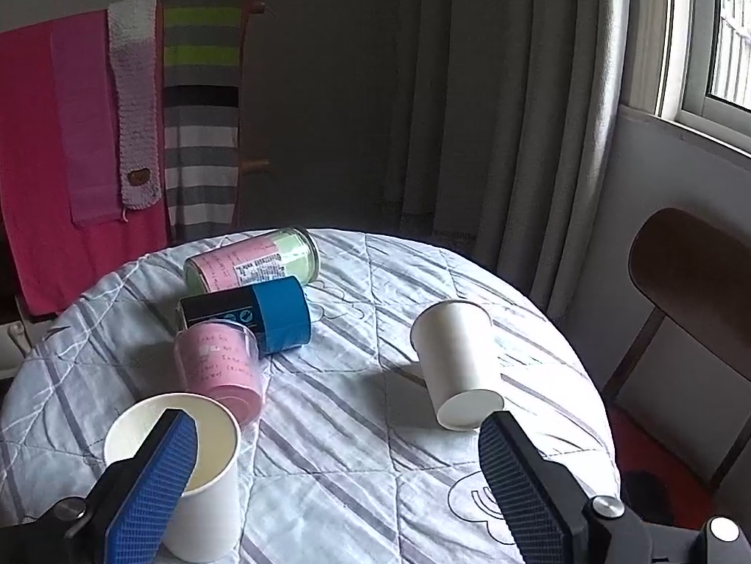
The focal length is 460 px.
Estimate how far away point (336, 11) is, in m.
1.290
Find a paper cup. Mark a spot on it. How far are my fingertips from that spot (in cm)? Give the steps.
Where the fingertips would meet: pixel (338, 425), depth ≈ 12.9 cm
Paper cup: pixel (452, 335), depth ≈ 33.7 cm
Forward = object depth - fingertip depth = 33.7 - 12.9 = 20.8 cm
Right of the fingertips ≈ 8.8 cm
Down from the fingertips ≈ -1.0 cm
Straight-line distance = √(forward² + right² + down²) = √(20.8² + 8.8² + (-1.0)²) = 22.6 cm
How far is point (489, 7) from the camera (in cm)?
85.7
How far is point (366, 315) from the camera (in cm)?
46.2
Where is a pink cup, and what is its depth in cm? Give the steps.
Position in the image: (219, 366)
Edges: (181, 380), (260, 368)
Span in pixels = √((260 - 181)² + (380 - 368)²) = 80 px
Physical span ≈ 5.9 cm
Depth = focal length · physical span / span in pixels = 460 · 5.9 / 80 = 33.9 cm
